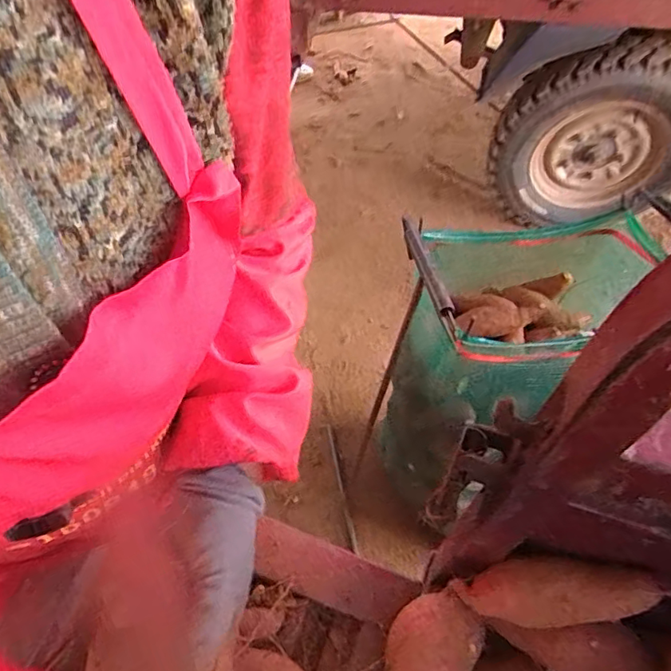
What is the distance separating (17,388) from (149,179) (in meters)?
0.101

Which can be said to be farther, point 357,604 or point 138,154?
point 357,604

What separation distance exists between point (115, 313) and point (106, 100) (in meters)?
0.079

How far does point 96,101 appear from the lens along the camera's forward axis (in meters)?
0.183

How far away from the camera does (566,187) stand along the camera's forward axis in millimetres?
1785

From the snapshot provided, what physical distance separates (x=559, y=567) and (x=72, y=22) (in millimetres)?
436

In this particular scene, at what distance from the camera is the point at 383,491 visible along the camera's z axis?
121.8 cm

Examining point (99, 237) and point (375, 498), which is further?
point (375, 498)

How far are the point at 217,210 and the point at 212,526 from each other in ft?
0.686

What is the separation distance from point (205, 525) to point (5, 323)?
0.217 m

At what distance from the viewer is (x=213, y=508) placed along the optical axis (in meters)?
0.351

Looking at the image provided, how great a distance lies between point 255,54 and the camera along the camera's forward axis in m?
0.259

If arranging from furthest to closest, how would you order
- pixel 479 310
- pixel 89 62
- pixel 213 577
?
pixel 479 310
pixel 213 577
pixel 89 62

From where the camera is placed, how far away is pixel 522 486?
1.060 ft

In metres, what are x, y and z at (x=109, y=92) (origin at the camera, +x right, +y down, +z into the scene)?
(-0.081, -0.086, 0.187)

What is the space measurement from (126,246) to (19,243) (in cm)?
5.1

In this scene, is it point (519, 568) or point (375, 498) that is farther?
point (375, 498)

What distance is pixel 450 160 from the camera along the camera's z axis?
2.161m

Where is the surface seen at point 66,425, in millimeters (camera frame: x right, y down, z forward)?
(-107, 36, 197)

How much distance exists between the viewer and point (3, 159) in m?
0.152

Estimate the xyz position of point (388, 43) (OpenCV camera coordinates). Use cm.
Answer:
(22.4, -135.8, 263.6)

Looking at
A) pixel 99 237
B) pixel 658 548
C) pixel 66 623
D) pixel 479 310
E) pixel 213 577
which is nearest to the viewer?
pixel 99 237

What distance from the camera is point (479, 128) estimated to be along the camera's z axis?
7.065 ft
